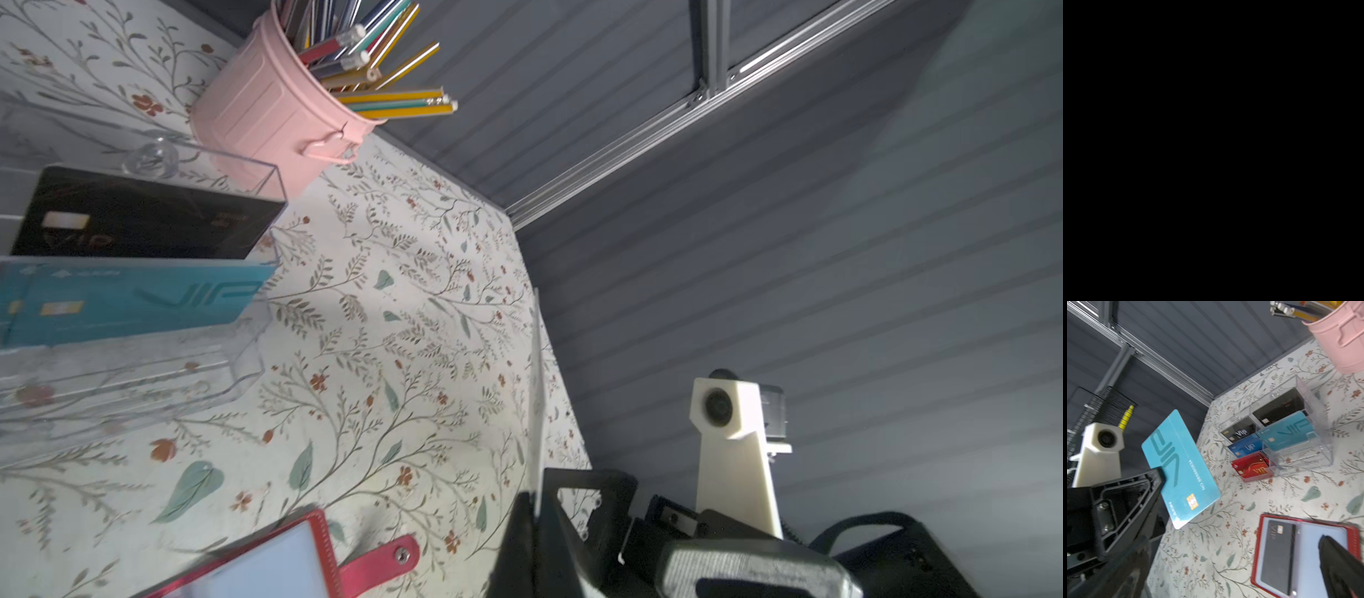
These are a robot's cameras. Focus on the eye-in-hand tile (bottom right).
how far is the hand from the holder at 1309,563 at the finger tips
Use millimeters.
189
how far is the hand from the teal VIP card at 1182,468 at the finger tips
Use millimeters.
78
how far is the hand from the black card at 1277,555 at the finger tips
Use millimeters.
209
